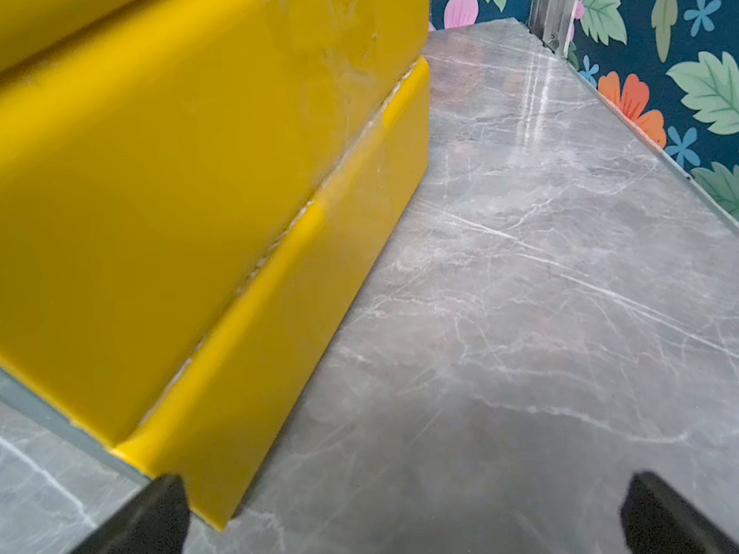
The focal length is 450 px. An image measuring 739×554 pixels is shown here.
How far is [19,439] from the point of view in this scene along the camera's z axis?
0.20 metres

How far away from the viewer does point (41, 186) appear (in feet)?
0.24

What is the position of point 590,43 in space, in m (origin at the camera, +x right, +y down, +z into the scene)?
(0.209, -0.207, 0.403)

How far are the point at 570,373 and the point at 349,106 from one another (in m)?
0.14

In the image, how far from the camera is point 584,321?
0.712 feet

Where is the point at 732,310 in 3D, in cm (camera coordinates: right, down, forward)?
(18.1, 1.5, 21.6)

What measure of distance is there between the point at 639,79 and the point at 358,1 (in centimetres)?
32.5

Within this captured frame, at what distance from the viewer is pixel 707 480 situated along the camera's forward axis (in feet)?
0.56

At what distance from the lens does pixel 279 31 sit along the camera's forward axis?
0.374 ft

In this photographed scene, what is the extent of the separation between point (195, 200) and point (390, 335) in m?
0.13

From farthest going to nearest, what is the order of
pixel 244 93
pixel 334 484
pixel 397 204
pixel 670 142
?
pixel 670 142
pixel 397 204
pixel 334 484
pixel 244 93

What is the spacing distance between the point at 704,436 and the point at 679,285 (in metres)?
0.08

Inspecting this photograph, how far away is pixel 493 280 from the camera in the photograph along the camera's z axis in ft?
0.77

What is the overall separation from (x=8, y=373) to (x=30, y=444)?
0.493 feet

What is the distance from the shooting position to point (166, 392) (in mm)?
122

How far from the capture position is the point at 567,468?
7.02 inches

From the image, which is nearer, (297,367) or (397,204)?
(297,367)

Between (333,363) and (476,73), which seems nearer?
(333,363)

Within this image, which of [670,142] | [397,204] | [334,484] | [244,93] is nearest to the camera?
[244,93]

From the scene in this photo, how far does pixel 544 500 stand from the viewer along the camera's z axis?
0.17 m

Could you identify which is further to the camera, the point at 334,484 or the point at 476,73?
the point at 476,73

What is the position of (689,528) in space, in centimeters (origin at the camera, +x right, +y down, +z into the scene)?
(5.4, 4.0, 7.7)

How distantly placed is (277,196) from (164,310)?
0.152 feet
